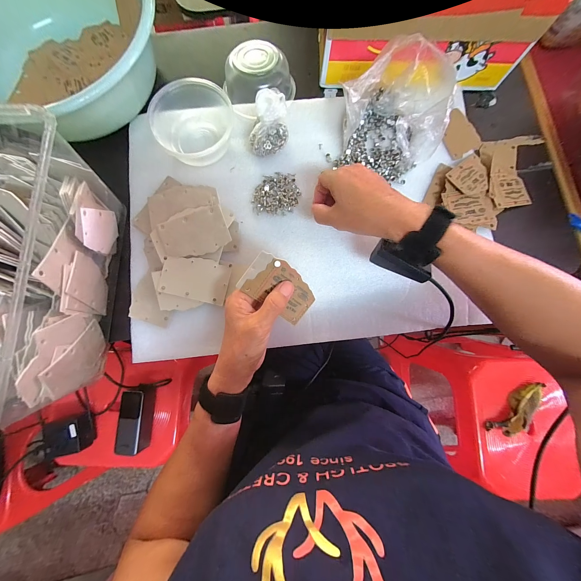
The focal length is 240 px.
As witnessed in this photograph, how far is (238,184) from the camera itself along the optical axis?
362 millimetres

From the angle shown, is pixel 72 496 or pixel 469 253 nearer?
pixel 469 253

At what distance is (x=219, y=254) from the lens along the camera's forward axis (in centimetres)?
33.3

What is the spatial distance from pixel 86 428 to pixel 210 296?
515 mm

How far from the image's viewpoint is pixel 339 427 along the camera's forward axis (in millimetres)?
302

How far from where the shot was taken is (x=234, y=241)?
348 millimetres

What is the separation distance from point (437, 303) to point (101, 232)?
456 mm

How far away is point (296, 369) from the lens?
1.401 feet

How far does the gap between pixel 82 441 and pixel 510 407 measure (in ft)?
3.239

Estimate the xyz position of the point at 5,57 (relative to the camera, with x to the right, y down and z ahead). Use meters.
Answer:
(-0.440, -0.361, 0.379)

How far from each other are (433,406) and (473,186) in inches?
39.48

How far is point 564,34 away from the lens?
0.442 metres

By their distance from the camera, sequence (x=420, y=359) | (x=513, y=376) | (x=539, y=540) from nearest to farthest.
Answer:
(x=539, y=540) → (x=513, y=376) → (x=420, y=359)

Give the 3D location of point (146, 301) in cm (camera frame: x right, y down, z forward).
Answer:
(-19.3, 1.5, 32.8)

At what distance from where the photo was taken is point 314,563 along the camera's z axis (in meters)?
0.150

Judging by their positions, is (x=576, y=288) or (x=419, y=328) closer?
(x=576, y=288)

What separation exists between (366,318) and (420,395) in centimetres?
95.1

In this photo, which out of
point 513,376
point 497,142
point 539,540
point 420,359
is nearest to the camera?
point 539,540

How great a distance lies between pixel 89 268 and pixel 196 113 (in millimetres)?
270

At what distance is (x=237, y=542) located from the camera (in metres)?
0.166

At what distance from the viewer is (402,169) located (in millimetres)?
363

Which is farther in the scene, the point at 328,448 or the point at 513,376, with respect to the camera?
the point at 513,376

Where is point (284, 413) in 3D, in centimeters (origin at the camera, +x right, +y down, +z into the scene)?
(-0.8, 16.1, 32.1)
